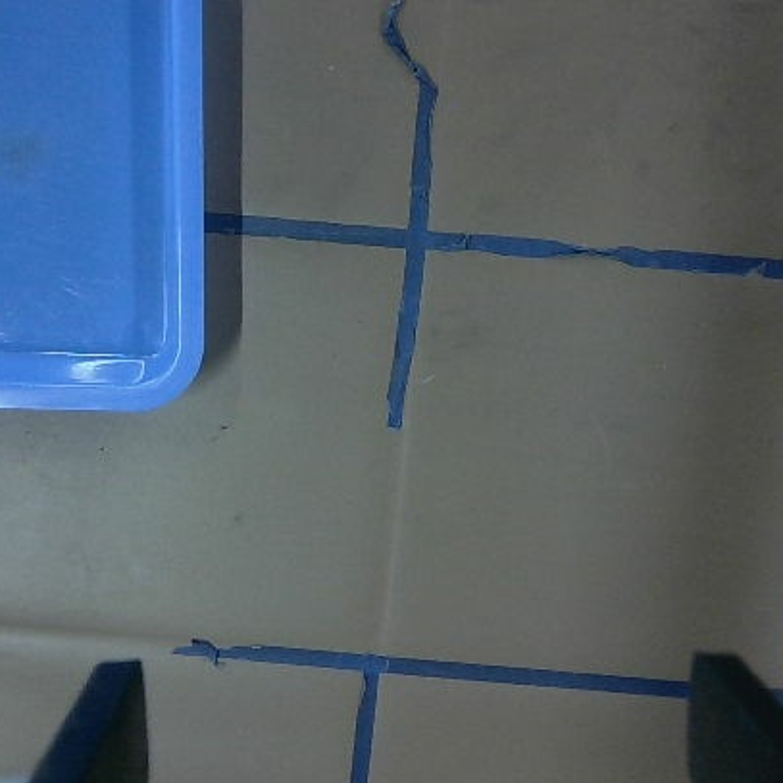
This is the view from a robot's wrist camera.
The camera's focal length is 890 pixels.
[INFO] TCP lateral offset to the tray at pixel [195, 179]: Left by 8.6cm
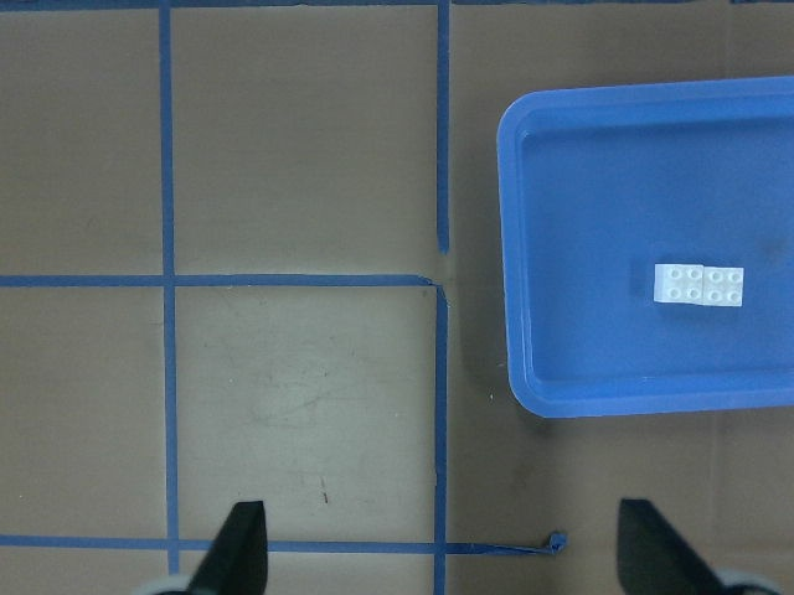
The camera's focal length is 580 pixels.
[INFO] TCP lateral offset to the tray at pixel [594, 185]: Right by 15.1cm
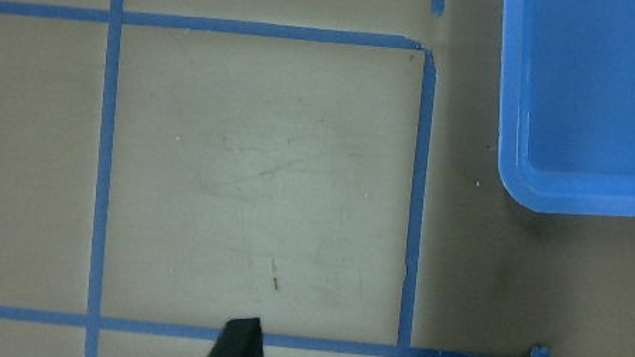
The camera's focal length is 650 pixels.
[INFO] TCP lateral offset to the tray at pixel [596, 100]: Right by 12.1cm
